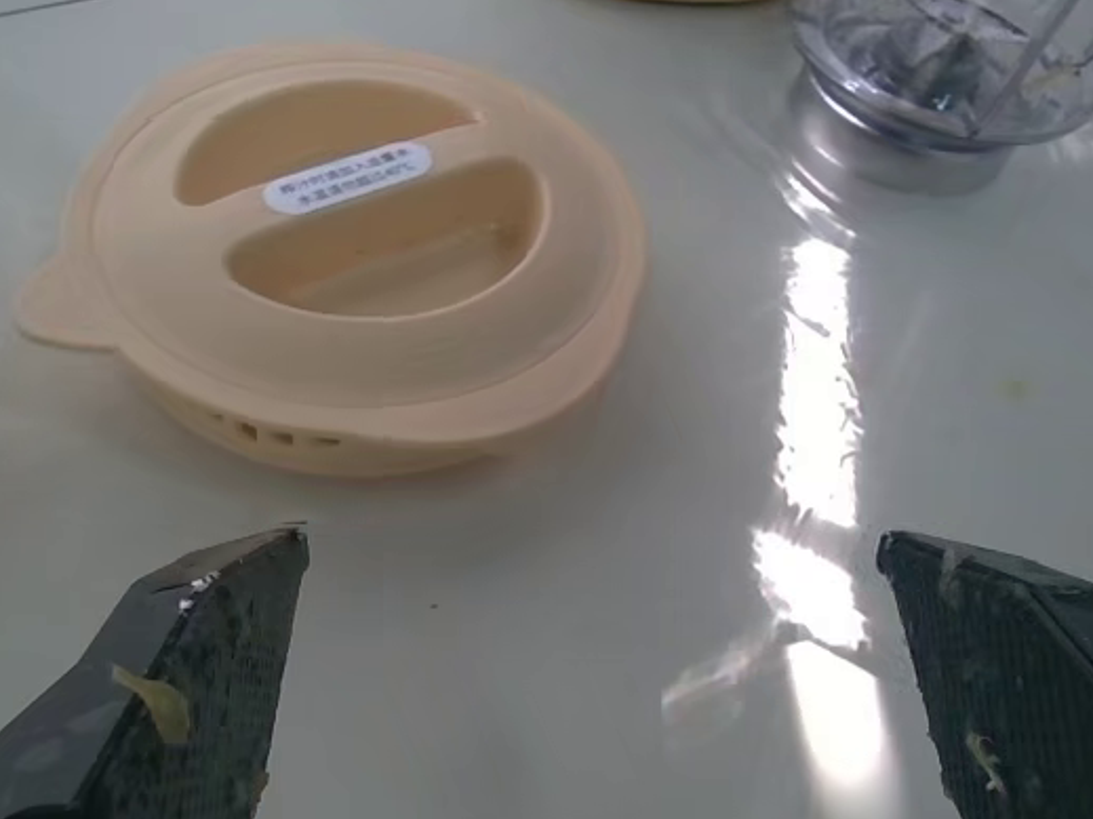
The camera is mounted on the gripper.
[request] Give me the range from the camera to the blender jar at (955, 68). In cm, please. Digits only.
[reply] 24.1
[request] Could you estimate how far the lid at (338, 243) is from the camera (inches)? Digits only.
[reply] 7.3
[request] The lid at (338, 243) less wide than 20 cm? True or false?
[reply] true
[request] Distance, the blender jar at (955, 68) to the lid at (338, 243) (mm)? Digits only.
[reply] 190
